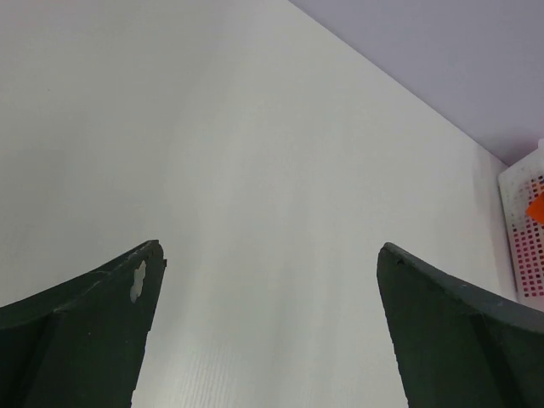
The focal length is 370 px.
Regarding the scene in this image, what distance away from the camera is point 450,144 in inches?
28.04

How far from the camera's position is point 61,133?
330 millimetres

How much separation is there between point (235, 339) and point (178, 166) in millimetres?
187

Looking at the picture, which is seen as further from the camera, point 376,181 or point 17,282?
point 376,181

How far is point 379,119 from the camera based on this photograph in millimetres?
607

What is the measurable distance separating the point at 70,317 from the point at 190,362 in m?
0.28

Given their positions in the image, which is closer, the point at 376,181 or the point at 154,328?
the point at 154,328

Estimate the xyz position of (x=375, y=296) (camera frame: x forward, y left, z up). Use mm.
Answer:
(490, -137, -123)

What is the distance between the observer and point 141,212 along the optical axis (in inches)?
13.77

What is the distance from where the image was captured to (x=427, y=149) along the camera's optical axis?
0.66 m

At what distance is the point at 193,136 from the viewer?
40.5 cm

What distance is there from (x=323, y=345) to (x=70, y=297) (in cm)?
37.7

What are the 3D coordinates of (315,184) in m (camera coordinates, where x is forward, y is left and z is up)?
(0.486, -0.057, 0.025)

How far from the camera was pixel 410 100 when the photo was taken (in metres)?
0.68

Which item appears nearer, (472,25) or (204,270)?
(204,270)

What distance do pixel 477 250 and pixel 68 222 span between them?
2.130 feet

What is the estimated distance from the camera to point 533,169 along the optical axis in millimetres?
702

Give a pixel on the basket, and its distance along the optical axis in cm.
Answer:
[534, 246], 67.7 cm
